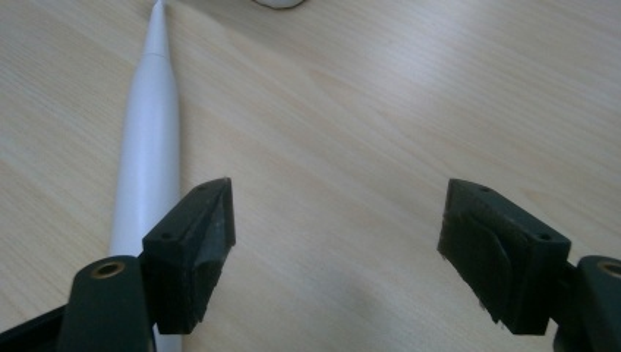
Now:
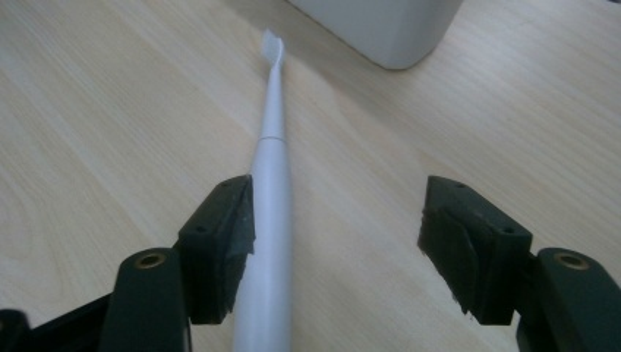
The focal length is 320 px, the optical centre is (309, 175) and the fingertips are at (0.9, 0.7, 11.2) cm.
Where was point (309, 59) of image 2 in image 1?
[198, 4]
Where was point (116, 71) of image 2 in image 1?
out of view
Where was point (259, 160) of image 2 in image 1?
[139, 77]
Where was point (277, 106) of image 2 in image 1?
[159, 29]
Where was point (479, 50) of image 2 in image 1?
out of view
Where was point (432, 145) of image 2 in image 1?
[324, 65]
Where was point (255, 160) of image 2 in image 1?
[134, 77]
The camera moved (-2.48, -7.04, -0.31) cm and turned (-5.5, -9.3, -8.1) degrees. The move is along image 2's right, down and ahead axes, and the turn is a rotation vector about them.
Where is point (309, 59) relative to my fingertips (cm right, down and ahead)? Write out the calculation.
In image 1: (198, 4)
Lens distortion: small
Without the rotation = (198, 4) rotated by (5.5, 9.3, 8.1) degrees = (276, -41)
Disparity in y = -41 - 59 = -100 px
Pixels from centre = -41 - 175 = -216 px
Depth = (focal length × move down - pixels from centre × move ahead) / disparity = (320 × (-7.04) - (-216) × (-0.31)) / (-100) = (-2252.8 - 66.96) / (-100) = -2319.76 / (-100) = 23.2 cm
Right of the camera = (x - centre x) × depth / focal length = (309 - 309) × 23.2 / 320 = 0.0 cm
Down from the camera = (y - centre y) × depth / focal length = (59 - 175) × 23.2 / 320 = -8.4 cm
Offset = (right, down, depth) - fingertips = (0.0, -8.4, 23.2) - (0.9, 0.7, 11.2) = (-0.9, -9.1, 12.0) cm
If I closed now, would that point be between the fingertips? no
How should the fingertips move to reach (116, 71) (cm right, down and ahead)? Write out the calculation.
In image 1: out of view, so can't triangulate
Depth ≈ 21.5 cm
Right of the camera ≈ -13.2 cm
Down from the camera ≈ -7.1 cm
Offset = (right, down, depth) - fingertips = (-13.2, -7.1, 21.5) - (0.9, 0.7, 11.2) = (-14.1, -7.8, 10.3) cm
If I closed now, would that point be between the fingertips? no
